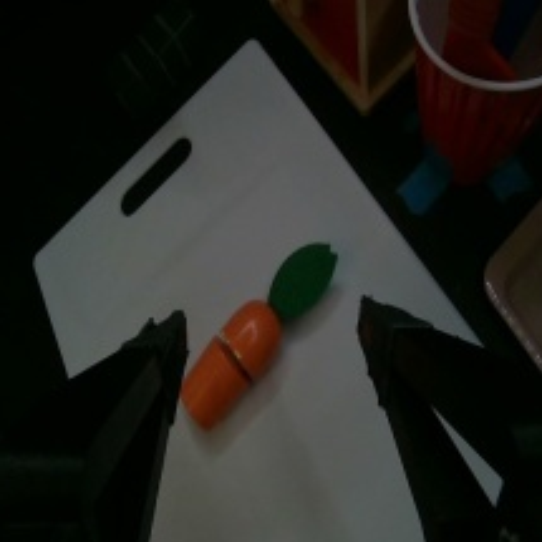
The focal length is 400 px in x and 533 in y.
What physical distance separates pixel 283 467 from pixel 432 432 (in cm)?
19.7

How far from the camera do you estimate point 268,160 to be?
37.2 cm

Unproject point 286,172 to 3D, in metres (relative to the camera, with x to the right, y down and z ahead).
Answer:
(0.013, -0.067, 0.364)

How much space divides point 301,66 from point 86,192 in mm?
249

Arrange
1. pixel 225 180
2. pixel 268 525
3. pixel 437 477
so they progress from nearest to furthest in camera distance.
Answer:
pixel 437 477
pixel 268 525
pixel 225 180

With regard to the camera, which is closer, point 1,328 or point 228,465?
point 228,465

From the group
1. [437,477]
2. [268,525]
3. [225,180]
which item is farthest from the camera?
[225,180]

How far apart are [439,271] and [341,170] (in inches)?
4.07

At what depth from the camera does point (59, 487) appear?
0.068 m

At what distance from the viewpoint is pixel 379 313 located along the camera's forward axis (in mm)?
130

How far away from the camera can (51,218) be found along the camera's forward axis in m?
0.427

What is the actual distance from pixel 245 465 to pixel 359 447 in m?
0.086

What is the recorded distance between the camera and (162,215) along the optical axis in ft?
1.266

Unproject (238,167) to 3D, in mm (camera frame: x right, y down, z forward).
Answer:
(-32, -74, 378)

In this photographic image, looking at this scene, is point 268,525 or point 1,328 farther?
point 1,328

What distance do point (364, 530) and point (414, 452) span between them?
0.183m

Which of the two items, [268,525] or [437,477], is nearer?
[437,477]

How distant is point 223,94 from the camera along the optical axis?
1.343 ft

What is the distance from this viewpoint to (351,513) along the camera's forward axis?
273 millimetres

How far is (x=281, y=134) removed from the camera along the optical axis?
37.6 centimetres

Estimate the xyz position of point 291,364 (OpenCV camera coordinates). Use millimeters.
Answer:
(16, 55, 315)

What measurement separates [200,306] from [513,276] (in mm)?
239

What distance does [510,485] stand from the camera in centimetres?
7.5
